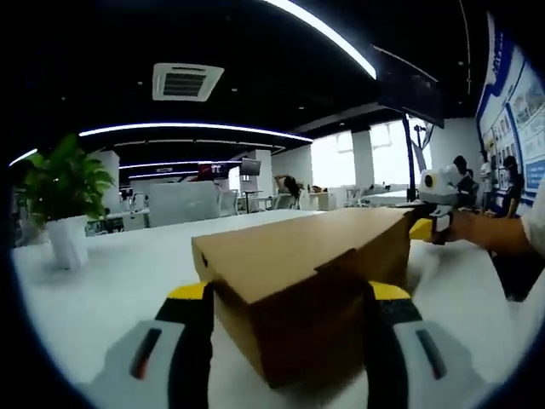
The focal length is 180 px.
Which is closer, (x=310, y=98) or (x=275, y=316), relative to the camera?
(x=275, y=316)

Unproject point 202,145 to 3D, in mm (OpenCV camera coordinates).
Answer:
(-2663, -1982, 5069)

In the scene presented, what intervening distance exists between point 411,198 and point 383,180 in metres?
4.041

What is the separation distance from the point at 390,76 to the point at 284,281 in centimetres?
100.0

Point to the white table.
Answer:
[102,273]

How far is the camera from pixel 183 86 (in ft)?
5.813

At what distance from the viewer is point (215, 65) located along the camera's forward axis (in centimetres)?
158.6

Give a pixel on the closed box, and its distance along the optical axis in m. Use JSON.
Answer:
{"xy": [311, 285], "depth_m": 0.085}

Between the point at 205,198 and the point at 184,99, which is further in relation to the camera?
the point at 184,99

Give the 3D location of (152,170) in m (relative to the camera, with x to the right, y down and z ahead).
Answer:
(-4.536, -1.242, 4.820)

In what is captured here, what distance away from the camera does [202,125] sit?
3395mm

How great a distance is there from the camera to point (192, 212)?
0.973 metres

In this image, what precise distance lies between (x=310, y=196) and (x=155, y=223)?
4.141 m

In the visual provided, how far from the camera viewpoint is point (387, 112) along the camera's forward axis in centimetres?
380.6

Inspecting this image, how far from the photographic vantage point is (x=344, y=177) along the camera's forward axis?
519.7 centimetres

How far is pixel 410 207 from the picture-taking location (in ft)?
0.885

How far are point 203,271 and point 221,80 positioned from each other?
3054mm

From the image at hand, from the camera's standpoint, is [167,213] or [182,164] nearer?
[167,213]

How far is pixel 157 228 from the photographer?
2.470 feet
